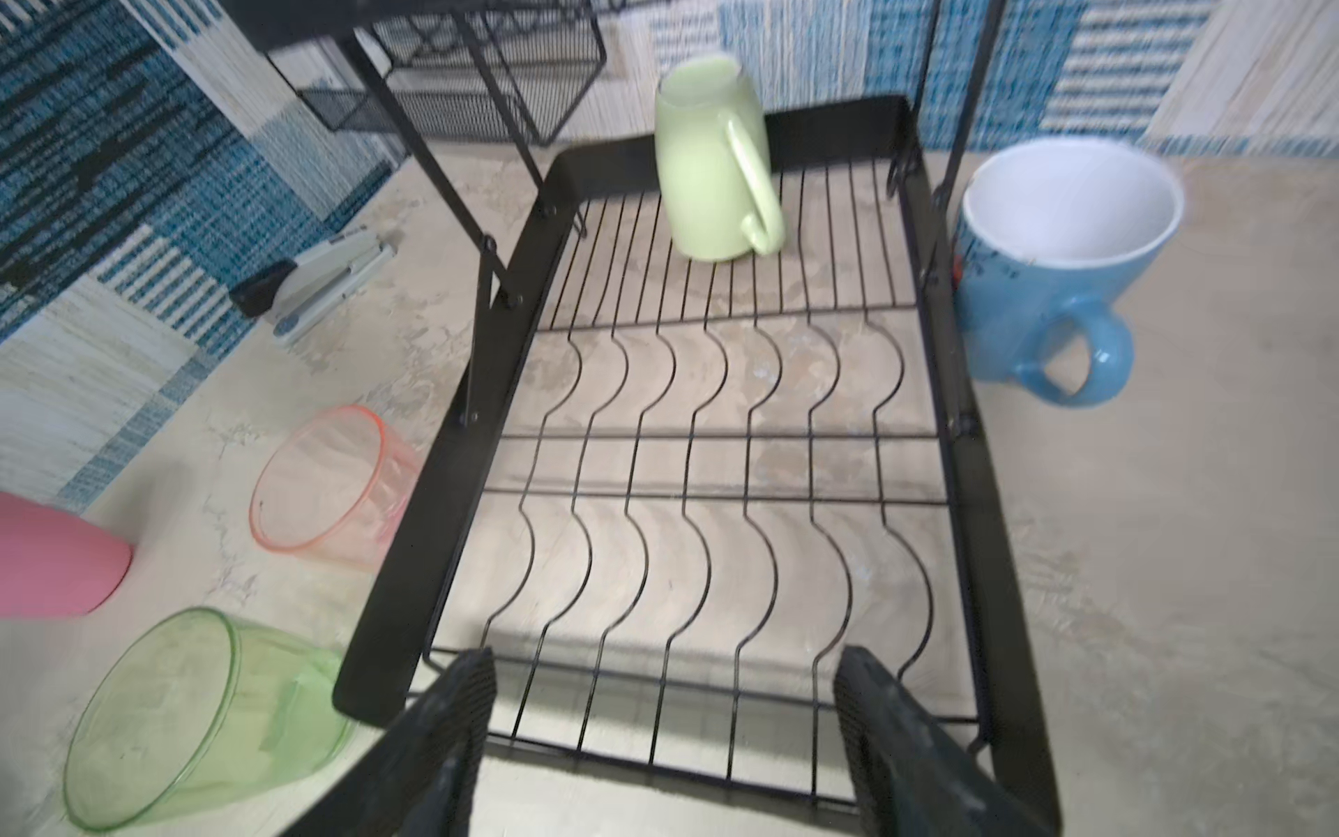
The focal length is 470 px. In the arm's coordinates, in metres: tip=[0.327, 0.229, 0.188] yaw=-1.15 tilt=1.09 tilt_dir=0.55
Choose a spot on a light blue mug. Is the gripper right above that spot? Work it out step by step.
Light blue mug: at (1049, 276)
Where the gripper would land: (745, 734)
Offset right in the image: about 0.159 m
Offset up in the image: about 0.154 m
Image right, in the arm's axes = (cos(yaw), sin(yaw)) = (cos(-1.15), sin(-1.15)) = (0.408, -0.913)
Image up, in the arm's axes = (-sin(yaw), cos(yaw)) = (0.913, 0.408)
Move = offset right * image right + offset up * image up = 0.159 * (0.408, -0.913) + 0.154 * (0.913, 0.408) = (0.205, -0.082) m
Target = tip + move = (0.327, 0.229) + (0.205, -0.082) = (0.532, 0.147) m
Length of the move = sqrt(0.205^2 + (-0.082)^2) = 0.221 m
Lined up (within 0.02 m)? 0.221 >= 0.02, so no
